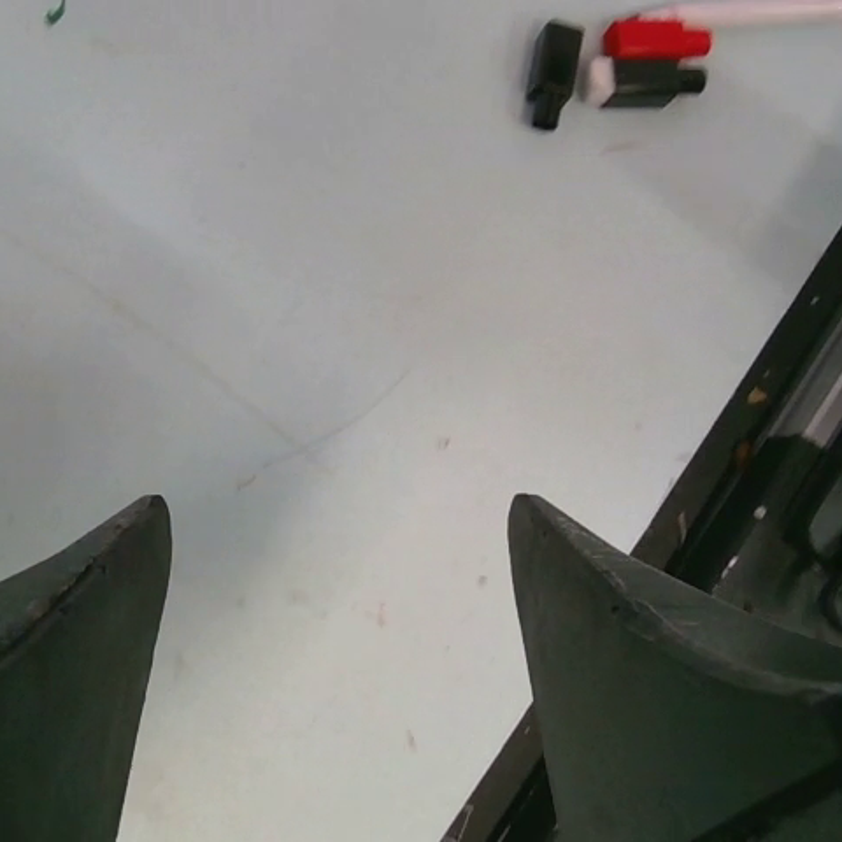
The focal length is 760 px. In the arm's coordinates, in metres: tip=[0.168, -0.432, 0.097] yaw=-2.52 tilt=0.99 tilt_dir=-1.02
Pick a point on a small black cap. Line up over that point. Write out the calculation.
Small black cap: at (556, 53)
Going straight down, the gripper lands at: (311, 508)
Error right in the image ≈ 0.077 m
Error up in the image ≈ 0.145 m
Image right, in the arm's axes = (cos(yaw), sin(yaw)) = (cos(-2.52), sin(-2.52)) = (-0.813, -0.582)
Image up, in the arm's axes = (-sin(yaw), cos(yaw)) = (0.582, -0.813)
Move = error right * image right + error up * image up = 0.077 * (-0.813, -0.582) + 0.145 * (0.582, -0.813) = (0.022, -0.163) m
Target = tip + move = (0.168, -0.432) + (0.022, -0.163) = (0.190, -0.595) m
Length of the move = sqrt(0.022^2 + (-0.163)^2) = 0.164 m
Lined up to begin with (within 0.02 m)? 0.164 >= 0.02, so no
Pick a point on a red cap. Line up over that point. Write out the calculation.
Red cap: at (639, 39)
Going straight down, the gripper lands at: (311, 508)
Error right in the image ≈ 0.104 m
Error up in the image ≈ 0.152 m
Image right, in the arm's axes = (cos(yaw), sin(yaw)) = (cos(-2.52), sin(-2.52)) = (-0.813, -0.582)
Image up, in the arm's axes = (-sin(yaw), cos(yaw)) = (0.582, -0.813)
Move = error right * image right + error up * image up = 0.104 * (-0.813, -0.582) + 0.152 * (0.582, -0.813) = (0.004, -0.184) m
Target = tip + move = (0.168, -0.432) + (0.004, -0.184) = (0.172, -0.616) m
Length of the move = sqrt(0.004^2 + (-0.184)^2) = 0.184 m
Lined up to begin with (within 0.02 m)? 0.184 >= 0.02, so no
